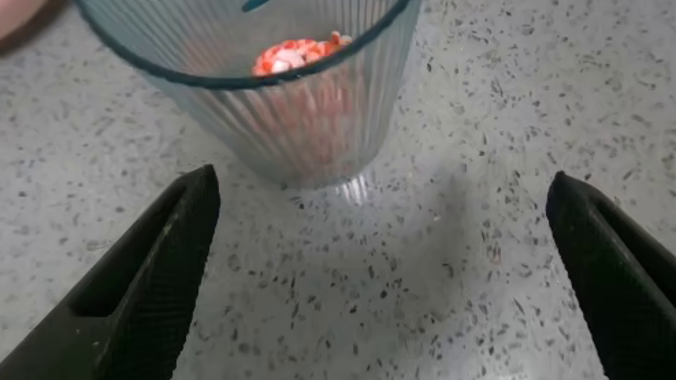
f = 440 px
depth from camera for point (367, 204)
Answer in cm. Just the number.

19.0

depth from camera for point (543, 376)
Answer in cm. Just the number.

16.8

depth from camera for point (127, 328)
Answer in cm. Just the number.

7.4

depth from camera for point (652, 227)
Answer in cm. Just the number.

17.9

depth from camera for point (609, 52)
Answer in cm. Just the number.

20.0

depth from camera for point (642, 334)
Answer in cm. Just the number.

8.1

